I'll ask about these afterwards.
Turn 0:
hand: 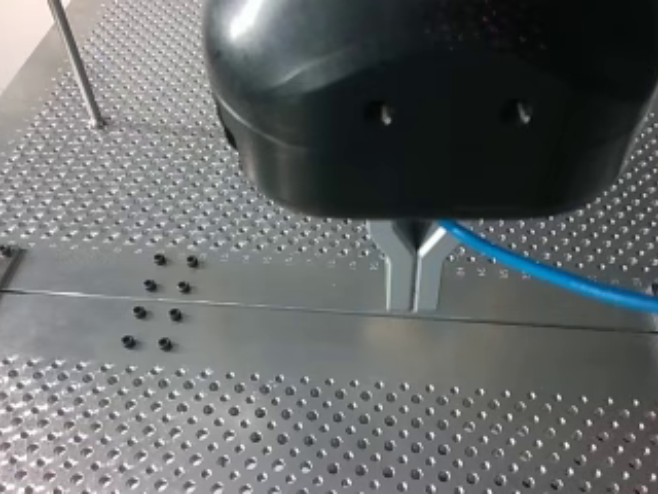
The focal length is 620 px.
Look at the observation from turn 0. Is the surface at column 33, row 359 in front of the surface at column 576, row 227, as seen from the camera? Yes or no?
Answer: yes
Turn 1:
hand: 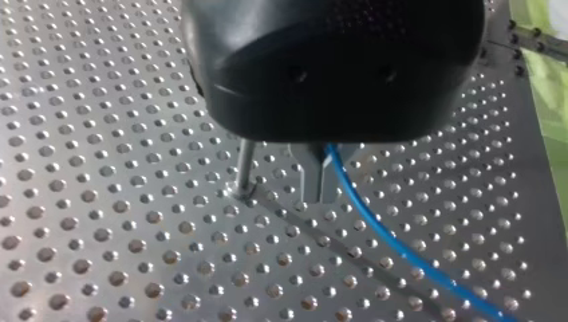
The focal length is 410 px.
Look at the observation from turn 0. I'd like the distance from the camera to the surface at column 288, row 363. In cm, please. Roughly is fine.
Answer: 51 cm
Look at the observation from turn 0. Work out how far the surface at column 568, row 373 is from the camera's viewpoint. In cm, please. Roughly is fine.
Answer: 49 cm
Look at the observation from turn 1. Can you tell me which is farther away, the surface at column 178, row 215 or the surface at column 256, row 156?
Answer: the surface at column 256, row 156
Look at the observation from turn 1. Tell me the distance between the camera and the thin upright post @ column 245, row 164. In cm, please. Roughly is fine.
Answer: 24 cm
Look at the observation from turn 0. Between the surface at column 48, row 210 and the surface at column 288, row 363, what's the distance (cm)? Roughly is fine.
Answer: 30 cm
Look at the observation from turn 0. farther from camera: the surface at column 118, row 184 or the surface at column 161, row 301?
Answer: the surface at column 118, row 184
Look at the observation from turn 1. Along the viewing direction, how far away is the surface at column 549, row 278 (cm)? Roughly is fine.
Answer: 26 cm
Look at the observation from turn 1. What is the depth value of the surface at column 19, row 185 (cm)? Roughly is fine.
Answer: 24 cm
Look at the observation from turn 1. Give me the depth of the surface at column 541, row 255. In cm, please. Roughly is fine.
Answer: 27 cm
